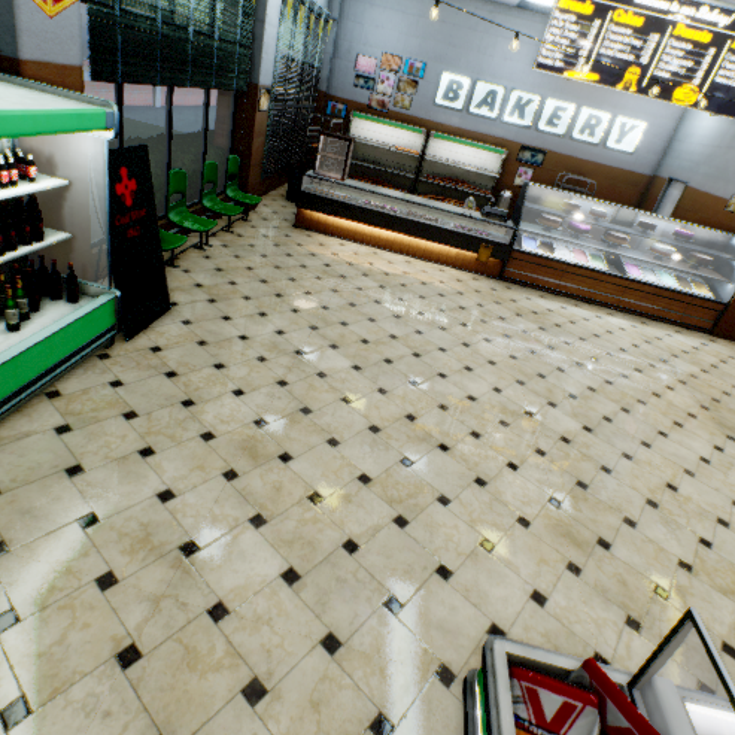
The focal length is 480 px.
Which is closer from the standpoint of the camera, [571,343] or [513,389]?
[513,389]

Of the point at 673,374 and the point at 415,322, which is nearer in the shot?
the point at 415,322

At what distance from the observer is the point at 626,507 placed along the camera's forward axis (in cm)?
413

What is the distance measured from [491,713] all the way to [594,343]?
250 inches

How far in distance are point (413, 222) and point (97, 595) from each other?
7.36 meters

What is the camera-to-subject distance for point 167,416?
3.82 metres

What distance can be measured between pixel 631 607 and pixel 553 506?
85 cm

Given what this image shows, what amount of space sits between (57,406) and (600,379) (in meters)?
5.89

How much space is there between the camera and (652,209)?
1188 cm

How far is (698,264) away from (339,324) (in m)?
7.02

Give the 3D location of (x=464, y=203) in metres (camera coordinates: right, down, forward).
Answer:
(2.66, -4.52, 12.75)

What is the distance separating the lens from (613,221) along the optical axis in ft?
29.0

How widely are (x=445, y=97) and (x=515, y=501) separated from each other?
11.4 m

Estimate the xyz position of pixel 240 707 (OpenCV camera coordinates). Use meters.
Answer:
(-0.58, 1.56, 2.32)

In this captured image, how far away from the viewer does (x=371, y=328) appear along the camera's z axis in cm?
593

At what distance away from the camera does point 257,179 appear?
29.3 feet

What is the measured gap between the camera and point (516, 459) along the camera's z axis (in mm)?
4346

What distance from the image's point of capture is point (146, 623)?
2529 mm

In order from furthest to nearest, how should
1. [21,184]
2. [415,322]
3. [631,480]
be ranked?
[415,322] > [631,480] > [21,184]

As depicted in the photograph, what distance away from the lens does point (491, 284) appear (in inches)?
336

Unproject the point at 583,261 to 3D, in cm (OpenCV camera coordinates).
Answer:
(398, -197, 864)

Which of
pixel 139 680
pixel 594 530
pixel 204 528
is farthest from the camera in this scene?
pixel 594 530

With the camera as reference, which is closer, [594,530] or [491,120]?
[594,530]
